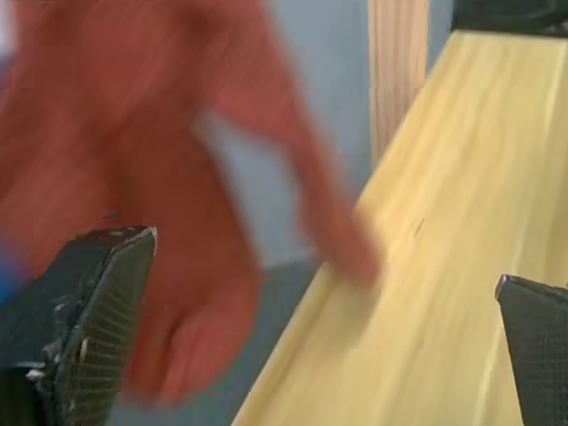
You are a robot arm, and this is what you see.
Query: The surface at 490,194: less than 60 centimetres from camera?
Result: Yes.
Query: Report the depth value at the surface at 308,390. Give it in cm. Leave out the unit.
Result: 27.0
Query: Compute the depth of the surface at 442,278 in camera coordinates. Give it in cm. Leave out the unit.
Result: 29.7
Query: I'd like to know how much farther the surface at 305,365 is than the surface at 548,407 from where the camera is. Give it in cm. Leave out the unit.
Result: 19.7
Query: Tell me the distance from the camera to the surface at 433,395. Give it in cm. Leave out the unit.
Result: 25.0
